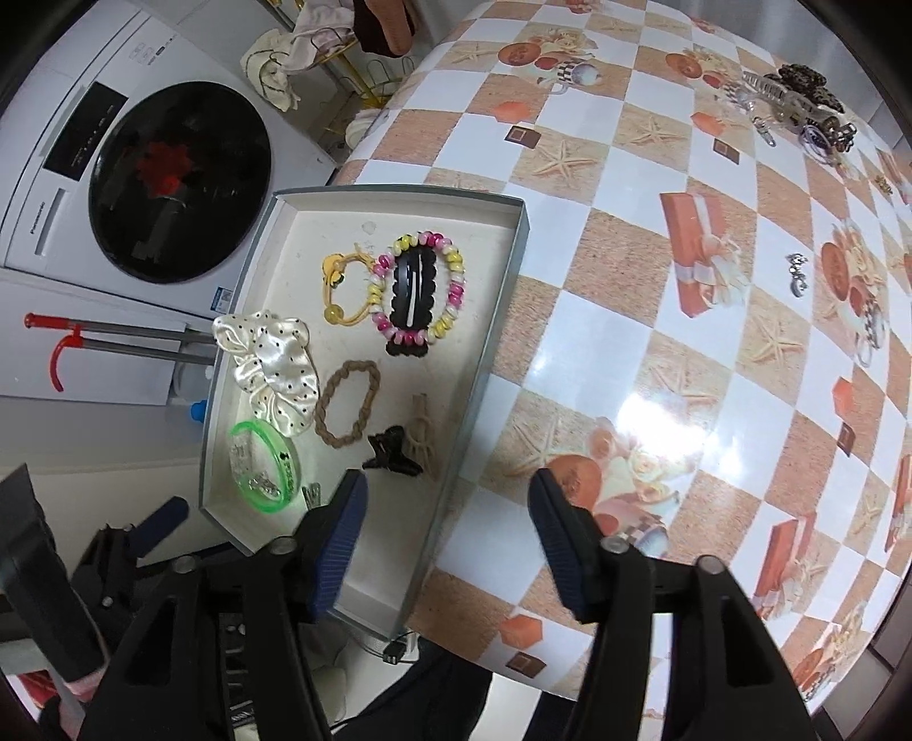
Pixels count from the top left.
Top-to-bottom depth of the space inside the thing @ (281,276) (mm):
28
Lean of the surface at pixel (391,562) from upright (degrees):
88
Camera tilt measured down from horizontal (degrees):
74
